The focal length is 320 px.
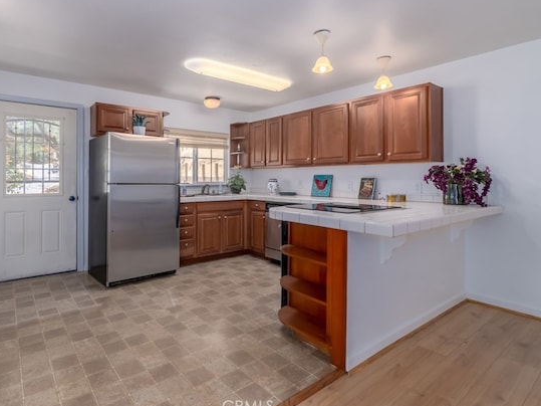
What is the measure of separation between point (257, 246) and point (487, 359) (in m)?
3.08

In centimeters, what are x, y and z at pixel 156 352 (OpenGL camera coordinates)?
(-76, -99, -211)

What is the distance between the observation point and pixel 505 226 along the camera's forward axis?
9.43ft

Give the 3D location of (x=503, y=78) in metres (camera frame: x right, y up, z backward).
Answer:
(2.06, 1.10, -2.83)

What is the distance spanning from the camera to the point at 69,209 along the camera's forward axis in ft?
12.8

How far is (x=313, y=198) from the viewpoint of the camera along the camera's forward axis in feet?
13.7

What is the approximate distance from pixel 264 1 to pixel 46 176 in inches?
129

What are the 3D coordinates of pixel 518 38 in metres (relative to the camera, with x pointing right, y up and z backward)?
(2.05, 1.36, -2.64)

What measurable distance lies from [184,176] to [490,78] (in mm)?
4004

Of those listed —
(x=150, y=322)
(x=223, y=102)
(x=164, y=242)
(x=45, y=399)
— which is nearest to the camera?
(x=45, y=399)

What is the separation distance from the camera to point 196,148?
5063mm

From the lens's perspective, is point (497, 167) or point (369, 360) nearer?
point (369, 360)

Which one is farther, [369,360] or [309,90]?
[309,90]

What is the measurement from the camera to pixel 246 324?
2.53 metres

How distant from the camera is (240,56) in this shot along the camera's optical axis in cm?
300

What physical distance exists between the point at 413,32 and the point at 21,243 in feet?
14.8

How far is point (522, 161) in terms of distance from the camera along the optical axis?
2742 mm

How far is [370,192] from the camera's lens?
3.81m

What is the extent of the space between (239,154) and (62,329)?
358cm

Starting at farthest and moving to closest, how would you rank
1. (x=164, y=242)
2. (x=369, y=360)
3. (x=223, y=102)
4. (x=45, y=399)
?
(x=223, y=102), (x=164, y=242), (x=369, y=360), (x=45, y=399)

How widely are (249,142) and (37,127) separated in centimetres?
283

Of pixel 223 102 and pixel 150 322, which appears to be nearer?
pixel 150 322

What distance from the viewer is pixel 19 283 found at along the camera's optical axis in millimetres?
3495
